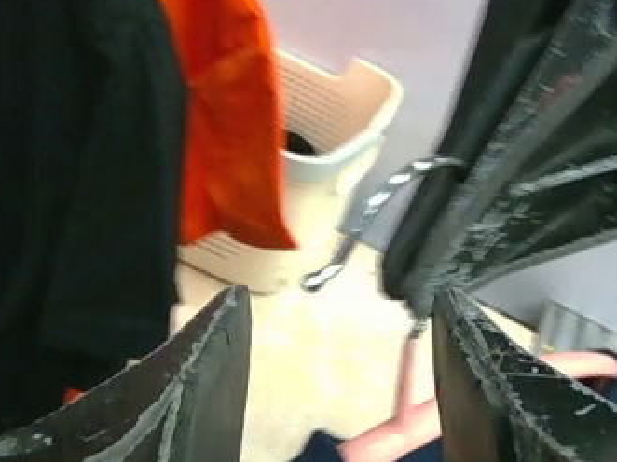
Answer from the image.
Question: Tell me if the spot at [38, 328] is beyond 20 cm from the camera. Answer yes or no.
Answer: yes

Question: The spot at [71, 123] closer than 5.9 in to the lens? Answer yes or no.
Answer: no

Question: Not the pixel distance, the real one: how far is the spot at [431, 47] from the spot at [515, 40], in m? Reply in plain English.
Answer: The estimated distance from the spot at [515, 40] to the spot at [431, 47] is 0.684 m.

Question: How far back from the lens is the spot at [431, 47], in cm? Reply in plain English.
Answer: The distance between the lens and the spot at [431, 47] is 82.4 cm.

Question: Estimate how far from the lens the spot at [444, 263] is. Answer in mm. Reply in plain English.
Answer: The distance between the lens and the spot at [444, 263] is 165 mm.

